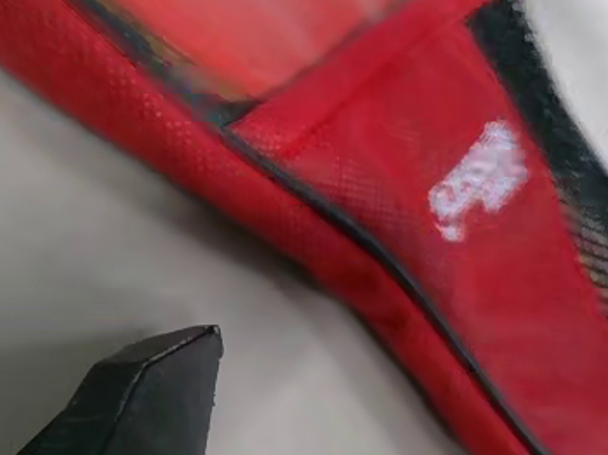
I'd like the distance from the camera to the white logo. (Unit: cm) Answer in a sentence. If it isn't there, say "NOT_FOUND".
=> The depth is 15.3 centimetres.
